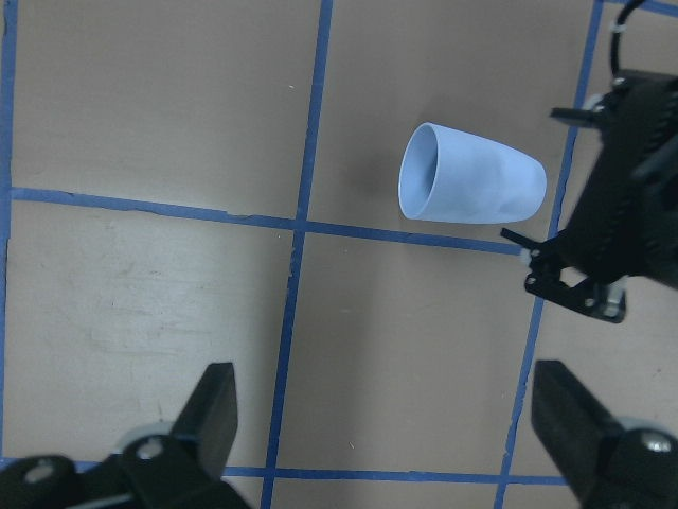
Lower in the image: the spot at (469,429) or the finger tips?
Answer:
The spot at (469,429)
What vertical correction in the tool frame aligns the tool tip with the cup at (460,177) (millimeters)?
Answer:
Up: 49 mm
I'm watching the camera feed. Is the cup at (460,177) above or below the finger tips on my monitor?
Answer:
Above
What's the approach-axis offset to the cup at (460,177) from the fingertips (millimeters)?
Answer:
233 mm
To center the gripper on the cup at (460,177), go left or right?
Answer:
Right
